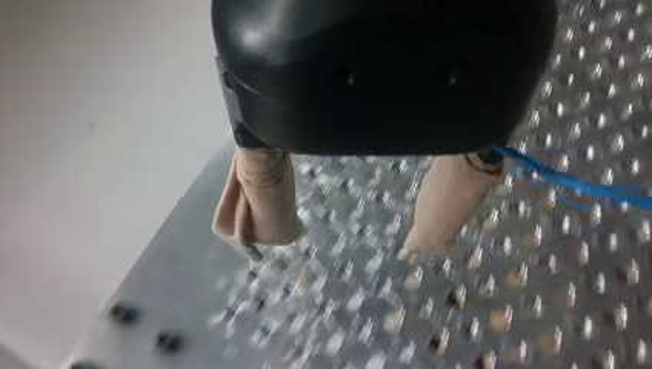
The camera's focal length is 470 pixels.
From the viewpoint of this photo, pixel column 598, row 16 is 26 centimeters away.
Seen from the camera, pixel column 342, row 351 lies at a depth of 20 centimeters.
In camera coordinates, pixel column 159, row 285 has a depth of 23 centimeters.
Straight-line distance, pixel column 494, row 231 to pixel column 159, row 285: 16 centimeters.
